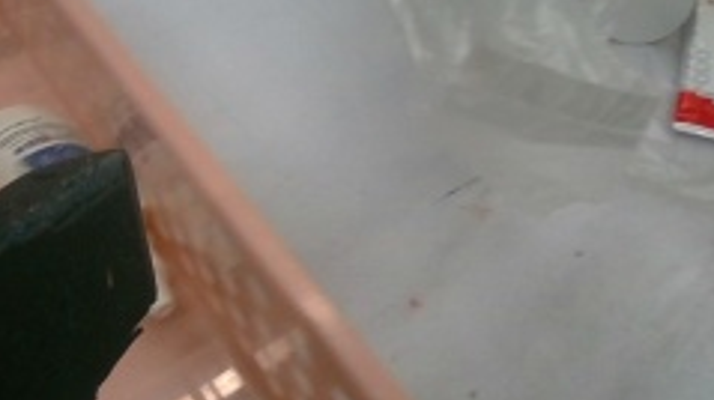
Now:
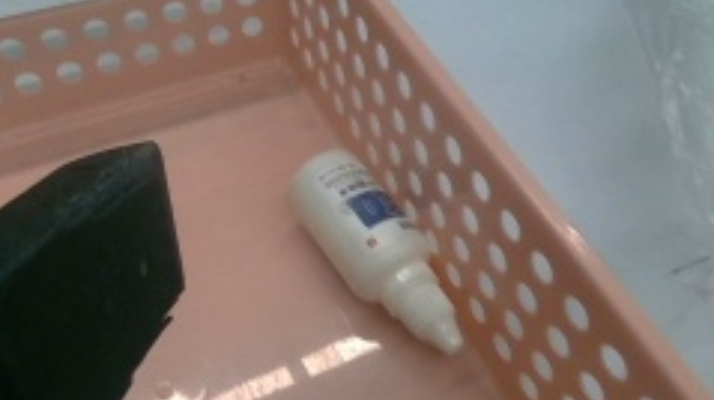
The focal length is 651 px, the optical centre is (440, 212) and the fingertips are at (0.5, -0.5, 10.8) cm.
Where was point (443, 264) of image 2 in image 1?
[154, 216]
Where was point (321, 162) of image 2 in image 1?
out of view
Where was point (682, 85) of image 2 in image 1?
out of view
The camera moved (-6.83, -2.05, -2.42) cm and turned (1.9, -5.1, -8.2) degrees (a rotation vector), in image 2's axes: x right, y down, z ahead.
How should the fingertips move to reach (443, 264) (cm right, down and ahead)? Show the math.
In image 1: (154, 216)
Lens distortion: small
With the camera's turn undone = (154, 216) rotated by (-1.9, 5.1, 8.2) degrees = (221, 202)
Disparity in x = 221 - 443 = -222 px
Pixels from centre = 221 - 440 = -219 px
Depth = (focal length * move right - pixels from centre * move ahead) / disparity = (651 * (-6.83) - (-219) * (-2.42)) / (-222) = (-4446.33 - 529.98) / (-222) = -4976.31 / (-222) = 22.4 cm
Right of the camera = (x - centre x) * depth / focal length = (443 - 440) * 22.4 / 651 = 0.1 cm
Down from the camera = (y - centre y) * depth / focal length = (264 - 212) * 22.4 / 651 = 1.8 cm
From the fingertips = (right, down, depth) - fingertips = (0.1, 1.8, 22.4) - (0.5, -0.5, 10.8) = (-0.4, 2.3, 11.6) cm
Is that point where the fingertips would close? no
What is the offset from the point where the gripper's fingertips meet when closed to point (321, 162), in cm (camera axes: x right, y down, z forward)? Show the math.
In image 1: out of view, so can't triangulate
Depth ≈ 22.9 cm
Right of the camera = (x - centre x) * depth / focal length = (321 - 440) * 22.9 / 651 = -4.2 cm
Down from the camera = (y - centre y) * depth / focal length = (162 - 212) * 22.9 / 651 = -1.8 cm
From the fingertips = (right, down, depth) - fingertips = (-4.2, -1.8, 22.9) - (0.5, -0.5, 10.8) = (-4.7, -1.3, 12.1) cm
Is that point where the fingertips would close? no
